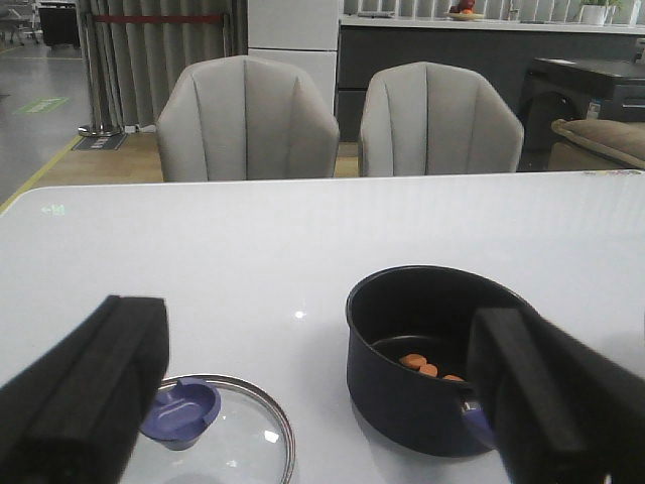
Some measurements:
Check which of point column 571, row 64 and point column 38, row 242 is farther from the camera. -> point column 571, row 64
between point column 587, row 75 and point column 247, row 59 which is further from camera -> point column 587, row 75
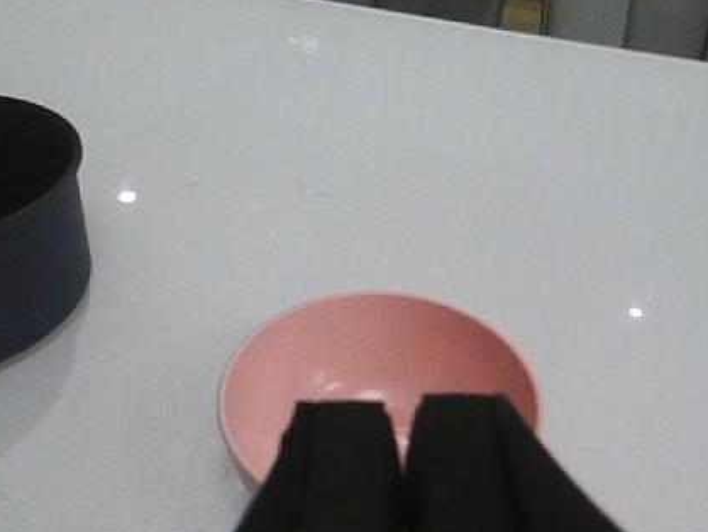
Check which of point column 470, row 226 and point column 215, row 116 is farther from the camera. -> point column 215, row 116
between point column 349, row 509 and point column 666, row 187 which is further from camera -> point column 666, row 187
